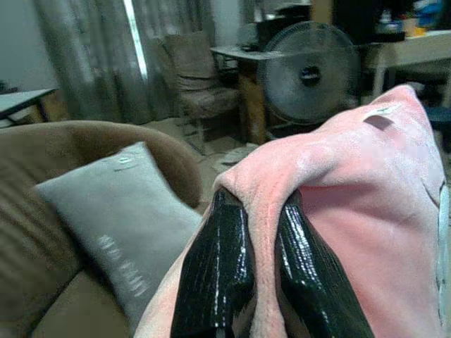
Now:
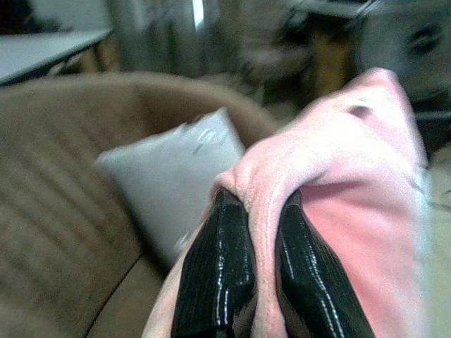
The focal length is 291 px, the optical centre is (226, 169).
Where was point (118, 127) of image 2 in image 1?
[53, 162]
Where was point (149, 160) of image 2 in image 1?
[78, 183]
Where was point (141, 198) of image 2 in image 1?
[72, 212]
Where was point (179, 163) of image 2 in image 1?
[102, 182]
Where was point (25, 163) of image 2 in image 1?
out of view
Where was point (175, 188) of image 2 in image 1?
[98, 200]
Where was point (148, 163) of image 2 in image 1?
[77, 185]
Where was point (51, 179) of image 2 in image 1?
out of view
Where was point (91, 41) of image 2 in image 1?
[33, 98]
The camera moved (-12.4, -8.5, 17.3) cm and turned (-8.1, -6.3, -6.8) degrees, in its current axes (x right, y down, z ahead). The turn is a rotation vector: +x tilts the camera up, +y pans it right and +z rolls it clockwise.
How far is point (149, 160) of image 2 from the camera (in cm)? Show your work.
Same point in image 1: (78, 183)
Lens distortion: small
Corrected for the turn = (78, 183) rotated by (8.1, 6.3, 6.8) degrees = (117, 127)
Shift in y = 127 − 160 = -33 px
Pixels from centre = 127 − 169 = -42 px
Depth = (focal length × move down − pixels from centre × move ahead) / shift = (291 × (-8.5) − (-42) × 17.3) / (-33) = (-2473.5 − (-726.6)) / (-33) = -1746.9 / (-33) = 52.9 cm
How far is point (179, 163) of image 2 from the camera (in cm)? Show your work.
Same point in image 1: (102, 182)
Lens distortion: small
Corrected for the turn = (102, 182) rotated by (8.1, 6.3, 6.8) degrees = (139, 129)
Shift in x = 139 − 179 = -40 px
Pixels from centre = 139 − 226 = -87 px
Depth = (focal length × move right − pixels from centre × move ahead) / shift = (291 × (-12.4) − (-87) × 17.3) / (-40) = (-3608.4 − (-1505.1)) / (-40) = -2103.3 / (-40) = 52.6 cm
